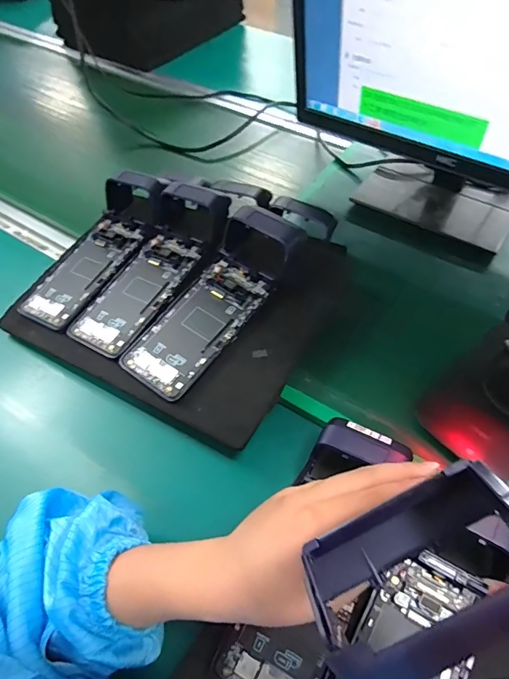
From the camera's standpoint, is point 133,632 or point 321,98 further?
point 321,98

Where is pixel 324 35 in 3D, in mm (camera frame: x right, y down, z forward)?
(83, -354, 538)

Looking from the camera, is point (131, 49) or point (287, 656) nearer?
point (287, 656)

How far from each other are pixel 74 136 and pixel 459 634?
1.427 meters

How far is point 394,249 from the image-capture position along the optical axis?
58.7 centimetres

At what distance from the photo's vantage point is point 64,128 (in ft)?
4.059

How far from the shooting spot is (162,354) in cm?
43.2

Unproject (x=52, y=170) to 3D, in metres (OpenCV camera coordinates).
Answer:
(-0.563, -0.467, 1.283)

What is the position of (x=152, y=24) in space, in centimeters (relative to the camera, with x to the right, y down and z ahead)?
(-19.8, -61.1, 91.5)

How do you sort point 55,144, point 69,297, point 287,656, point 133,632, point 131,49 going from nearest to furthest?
1. point 133,632
2. point 287,656
3. point 69,297
4. point 131,49
5. point 55,144

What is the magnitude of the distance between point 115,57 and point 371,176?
594 millimetres

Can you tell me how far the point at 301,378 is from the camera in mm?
445

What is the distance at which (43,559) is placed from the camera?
0.273m

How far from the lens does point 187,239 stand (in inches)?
19.93

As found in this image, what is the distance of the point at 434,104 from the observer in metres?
0.516

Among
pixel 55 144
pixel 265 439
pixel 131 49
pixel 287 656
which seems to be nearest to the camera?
pixel 287 656

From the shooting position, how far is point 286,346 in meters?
0.433

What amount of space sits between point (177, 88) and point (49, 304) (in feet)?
2.430

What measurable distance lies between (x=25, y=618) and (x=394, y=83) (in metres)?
0.624

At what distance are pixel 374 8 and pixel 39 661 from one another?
25.08 inches

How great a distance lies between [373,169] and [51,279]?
1.549 feet

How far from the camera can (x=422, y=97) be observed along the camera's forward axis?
52.2cm

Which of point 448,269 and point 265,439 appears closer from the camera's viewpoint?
point 265,439
